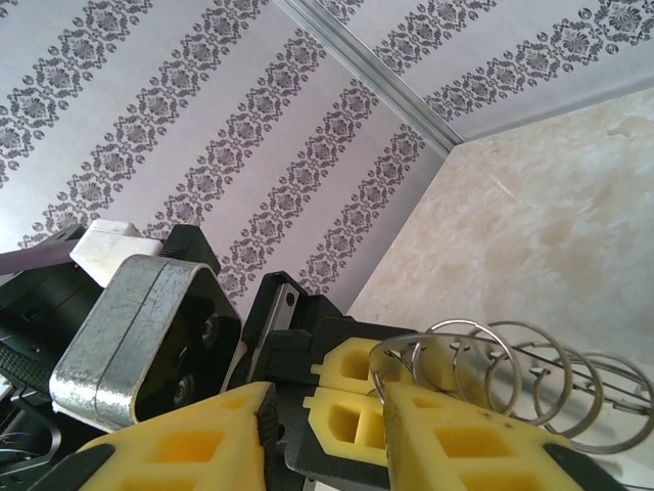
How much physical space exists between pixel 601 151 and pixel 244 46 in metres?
0.583

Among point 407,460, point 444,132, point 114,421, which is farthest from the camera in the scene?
point 444,132

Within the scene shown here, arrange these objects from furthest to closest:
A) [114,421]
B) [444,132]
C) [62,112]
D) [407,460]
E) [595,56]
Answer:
1. [444,132]
2. [62,112]
3. [595,56]
4. [114,421]
5. [407,460]

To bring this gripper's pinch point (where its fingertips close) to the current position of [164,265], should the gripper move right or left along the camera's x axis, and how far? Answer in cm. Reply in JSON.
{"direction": "left", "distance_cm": 4.3}

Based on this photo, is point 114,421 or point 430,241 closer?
point 114,421

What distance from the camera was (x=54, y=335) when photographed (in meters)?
0.161

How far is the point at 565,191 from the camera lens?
0.460 m

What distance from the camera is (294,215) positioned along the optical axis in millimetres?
760

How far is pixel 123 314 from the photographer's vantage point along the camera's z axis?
0.097 metres

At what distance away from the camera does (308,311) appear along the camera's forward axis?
18.9cm

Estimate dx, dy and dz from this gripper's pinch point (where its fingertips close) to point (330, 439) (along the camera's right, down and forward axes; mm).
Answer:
(0, 23, 29)

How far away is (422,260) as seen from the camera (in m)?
0.635

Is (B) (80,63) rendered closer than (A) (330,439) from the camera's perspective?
No

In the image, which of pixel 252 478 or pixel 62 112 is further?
pixel 62 112

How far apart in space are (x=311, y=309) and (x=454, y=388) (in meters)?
0.081

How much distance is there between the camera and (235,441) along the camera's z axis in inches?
2.57

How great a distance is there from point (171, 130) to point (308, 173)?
25.1 centimetres

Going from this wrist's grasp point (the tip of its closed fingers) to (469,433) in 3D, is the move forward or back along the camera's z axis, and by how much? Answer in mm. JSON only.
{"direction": "back", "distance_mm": 22}

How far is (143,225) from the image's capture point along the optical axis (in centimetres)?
67.9

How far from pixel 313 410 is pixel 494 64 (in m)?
0.637

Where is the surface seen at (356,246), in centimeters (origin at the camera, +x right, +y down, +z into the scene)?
(5.7, -0.8, 80.1)

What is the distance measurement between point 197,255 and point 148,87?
0.667m

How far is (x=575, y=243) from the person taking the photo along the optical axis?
40.3cm

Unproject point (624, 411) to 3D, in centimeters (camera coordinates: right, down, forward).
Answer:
(20.9, 11.4, 27.9)

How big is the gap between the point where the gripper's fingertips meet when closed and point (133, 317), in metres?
0.051

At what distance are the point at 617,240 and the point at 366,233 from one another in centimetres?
48.1

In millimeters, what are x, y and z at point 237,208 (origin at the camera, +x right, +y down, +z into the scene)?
(-162, -75, 727)
